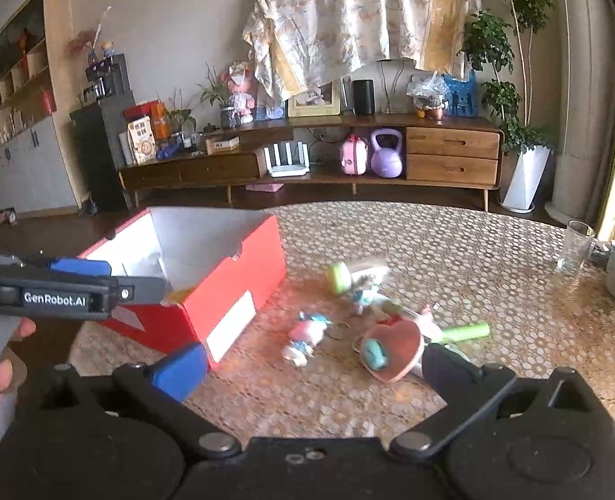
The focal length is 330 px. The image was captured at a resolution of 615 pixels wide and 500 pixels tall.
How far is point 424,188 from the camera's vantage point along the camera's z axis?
197.6 cm

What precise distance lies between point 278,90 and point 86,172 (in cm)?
173.9

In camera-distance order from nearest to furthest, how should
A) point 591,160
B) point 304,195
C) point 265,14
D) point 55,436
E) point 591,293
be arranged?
point 55,436, point 591,293, point 591,160, point 265,14, point 304,195

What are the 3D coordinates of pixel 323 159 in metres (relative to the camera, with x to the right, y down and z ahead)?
(0.100, -0.582, 2.102)

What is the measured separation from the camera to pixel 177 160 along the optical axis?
6.628 feet

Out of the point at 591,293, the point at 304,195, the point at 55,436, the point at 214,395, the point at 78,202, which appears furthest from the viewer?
the point at 78,202

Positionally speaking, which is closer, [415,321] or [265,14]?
[415,321]

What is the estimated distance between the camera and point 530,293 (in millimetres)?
413

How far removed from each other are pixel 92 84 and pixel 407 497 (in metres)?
3.082

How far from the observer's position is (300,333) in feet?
1.239

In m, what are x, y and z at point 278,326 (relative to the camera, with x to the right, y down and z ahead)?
(-0.039, 0.100, 0.430)

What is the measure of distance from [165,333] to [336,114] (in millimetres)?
1812

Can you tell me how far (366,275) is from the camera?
1.468 ft

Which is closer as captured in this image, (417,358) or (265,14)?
(417,358)

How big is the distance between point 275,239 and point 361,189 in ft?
5.450

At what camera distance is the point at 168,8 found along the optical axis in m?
1.766

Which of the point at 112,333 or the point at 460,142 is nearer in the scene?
the point at 112,333

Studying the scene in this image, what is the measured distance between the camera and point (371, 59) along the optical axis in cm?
162.0

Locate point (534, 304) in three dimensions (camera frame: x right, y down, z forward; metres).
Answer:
(0.325, 0.074, 0.393)

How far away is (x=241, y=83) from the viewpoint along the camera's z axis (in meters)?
1.896

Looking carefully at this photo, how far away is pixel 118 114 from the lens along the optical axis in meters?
2.077

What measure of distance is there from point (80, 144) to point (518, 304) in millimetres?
2915

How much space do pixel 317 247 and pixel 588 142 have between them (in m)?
1.633
